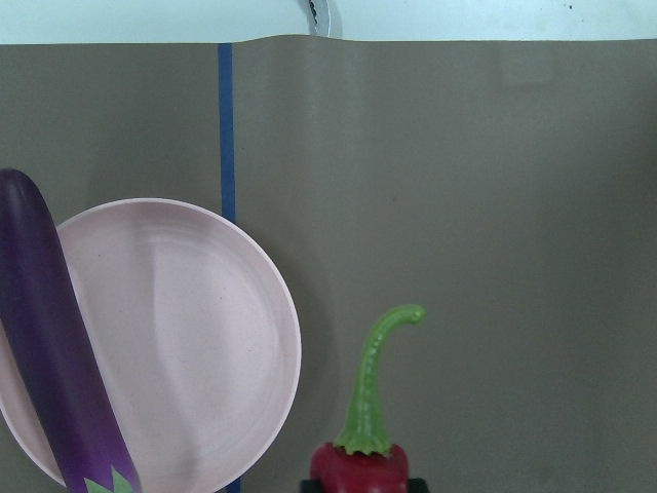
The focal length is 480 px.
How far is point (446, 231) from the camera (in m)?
0.35
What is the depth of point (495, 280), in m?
0.35
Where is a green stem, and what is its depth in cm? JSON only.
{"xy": [363, 435], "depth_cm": 13.2}
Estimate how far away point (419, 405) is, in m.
0.34
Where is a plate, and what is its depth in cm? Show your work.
Location: (188, 307)
Endpoints: (152, 199), (240, 474)
Apparent size = sqrt((240 - 152)^2 + (474 - 199)^2) = 289 px
Real size ≈ 18.9 cm
Distance = focal length * real size / apparent size = 480 * 18.9 / 289 = 31.4 cm
